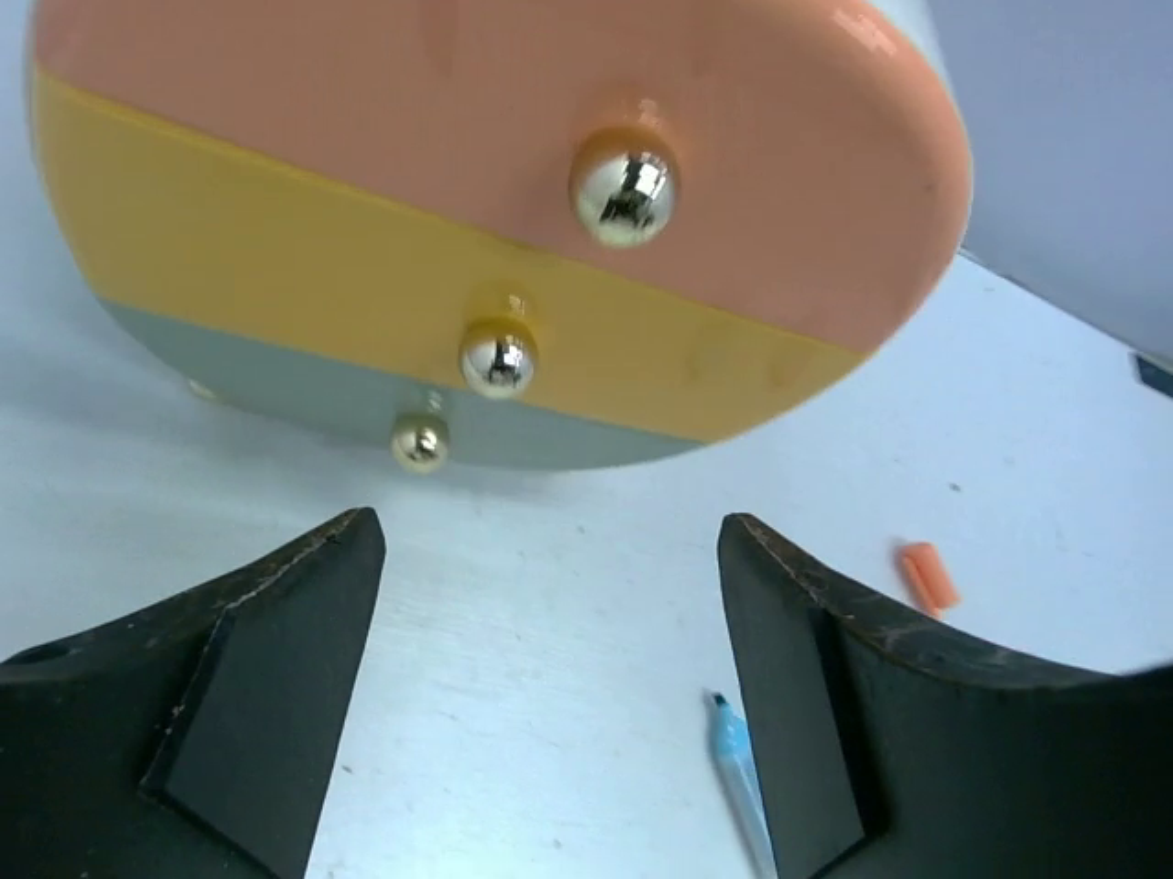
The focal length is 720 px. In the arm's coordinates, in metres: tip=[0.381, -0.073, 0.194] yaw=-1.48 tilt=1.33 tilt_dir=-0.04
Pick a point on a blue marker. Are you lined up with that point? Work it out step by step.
Blue marker: at (735, 760)
Going straight down, the gripper lands at: (361, 641)
Gap right in the image ~ 0.178 m
Gap up in the image ~ -0.044 m
Image right, in the arm's axes = (cos(yaw), sin(yaw)) = (cos(-1.48), sin(-1.48)) = (0.091, -0.996)
Image up, in the arm's axes = (-sin(yaw), cos(yaw)) = (0.996, 0.091)
Move = gap right * image right + gap up * image up = 0.178 * (0.091, -0.996) + (-0.044) * (0.996, 0.091) = (-0.028, -0.181) m
New position = tip + move = (0.381, -0.073) + (-0.028, -0.181) = (0.353, -0.254) m
Length of the move = sqrt((-0.028)**2 + (-0.181)**2) = 0.183 m
Lined up (within 0.02 m)? 0.183 >= 0.02, so no
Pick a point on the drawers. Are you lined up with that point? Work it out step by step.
Drawers: at (532, 275)
Going straight down, the gripper lands at: (361, 641)
Gap right in the image ~ -0.003 m
Gap up in the image ~ 0.067 m
Image right, in the arm's axes = (cos(yaw), sin(yaw)) = (cos(-1.48), sin(-1.48)) = (0.091, -0.996)
Image up, in the arm's axes = (-sin(yaw), cos(yaw)) = (0.996, 0.091)
Move = gap right * image right + gap up * image up = -0.003 * (0.091, -0.996) + 0.067 * (0.996, 0.091) = (0.066, 0.009) m
New position = tip + move = (0.381, -0.073) + (0.066, 0.009) = (0.447, -0.064) m
Length of the move = sqrt(0.066**2 + 0.009**2) = 0.067 m
Lined up (within 0.02 m)? 0.067 >= 0.02, so no
